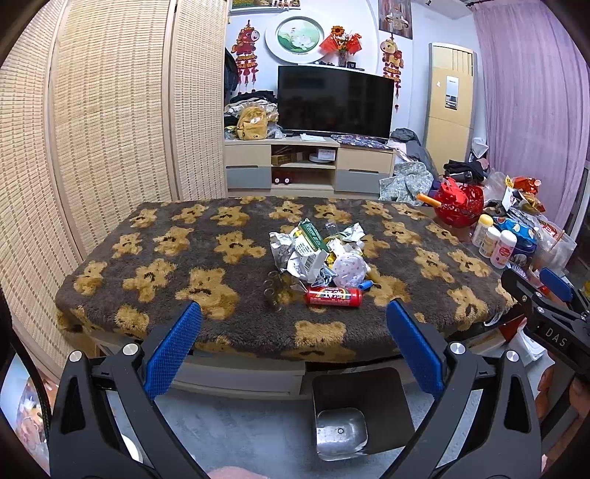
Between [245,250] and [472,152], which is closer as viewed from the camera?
[245,250]

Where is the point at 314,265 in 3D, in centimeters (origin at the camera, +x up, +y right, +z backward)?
(-4.4, 3.0, -36.0)

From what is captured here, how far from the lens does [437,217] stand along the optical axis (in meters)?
0.717

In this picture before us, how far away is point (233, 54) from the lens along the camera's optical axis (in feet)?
5.276

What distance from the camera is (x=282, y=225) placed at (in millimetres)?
611

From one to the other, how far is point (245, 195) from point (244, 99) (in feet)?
2.899

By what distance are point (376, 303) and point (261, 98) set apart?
193.7 centimetres

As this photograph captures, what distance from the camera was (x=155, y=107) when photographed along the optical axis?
0.628m

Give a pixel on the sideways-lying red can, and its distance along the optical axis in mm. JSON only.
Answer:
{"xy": [333, 296], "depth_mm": 362}

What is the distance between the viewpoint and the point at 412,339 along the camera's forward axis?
0.267 ft

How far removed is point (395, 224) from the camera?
0.645 metres

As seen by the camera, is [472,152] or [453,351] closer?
[453,351]

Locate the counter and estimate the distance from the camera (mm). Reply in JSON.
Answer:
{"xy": [110, 294], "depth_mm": 340}

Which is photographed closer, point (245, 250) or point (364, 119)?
point (245, 250)

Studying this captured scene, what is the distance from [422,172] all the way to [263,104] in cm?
148.6

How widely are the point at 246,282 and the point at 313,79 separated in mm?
1983

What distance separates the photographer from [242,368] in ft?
1.378

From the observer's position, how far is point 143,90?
1.799 ft

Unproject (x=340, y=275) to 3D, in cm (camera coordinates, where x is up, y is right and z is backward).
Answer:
(-7.1, 8.2, -40.7)
